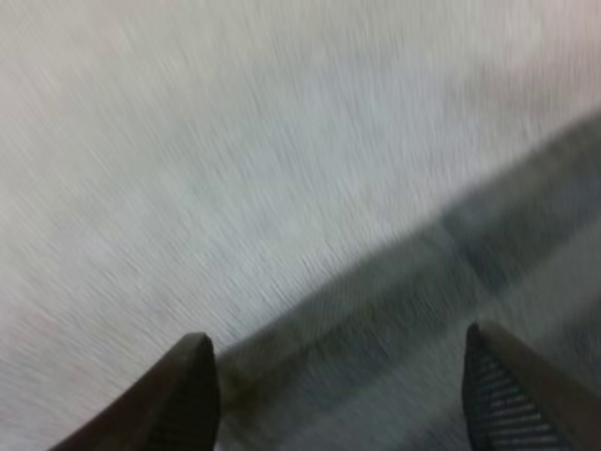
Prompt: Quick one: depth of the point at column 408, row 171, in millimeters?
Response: 264 millimeters.

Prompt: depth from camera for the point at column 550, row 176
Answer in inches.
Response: 10.8 inches.

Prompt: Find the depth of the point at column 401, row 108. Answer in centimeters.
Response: 27.7 centimeters.

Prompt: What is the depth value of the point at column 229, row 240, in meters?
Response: 0.240 meters.

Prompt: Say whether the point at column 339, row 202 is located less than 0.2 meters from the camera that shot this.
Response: No.

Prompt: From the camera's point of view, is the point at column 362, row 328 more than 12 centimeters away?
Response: Yes.

